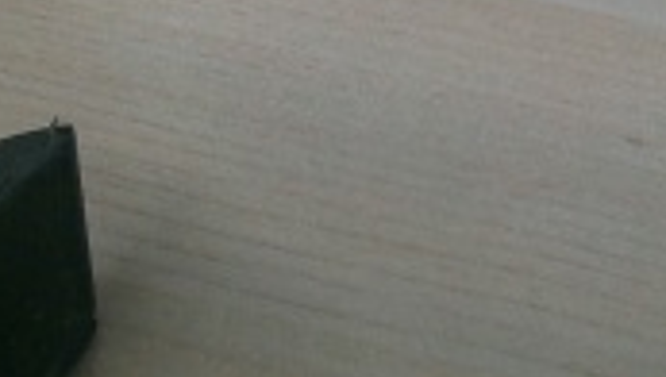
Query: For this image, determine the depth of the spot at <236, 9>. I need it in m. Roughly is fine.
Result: The camera is 0.12 m from the spot at <236, 9>.
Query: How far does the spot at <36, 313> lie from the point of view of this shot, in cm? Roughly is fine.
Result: The spot at <36, 313> sits about 8 cm away.
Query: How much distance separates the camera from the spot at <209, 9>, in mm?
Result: The camera is 118 mm from the spot at <209, 9>.
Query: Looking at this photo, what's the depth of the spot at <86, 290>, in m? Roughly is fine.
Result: Somewhere near 0.09 m.
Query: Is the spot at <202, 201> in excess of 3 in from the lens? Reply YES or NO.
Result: YES.
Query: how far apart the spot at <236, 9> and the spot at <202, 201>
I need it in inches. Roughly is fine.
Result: They're about 1 in apart.
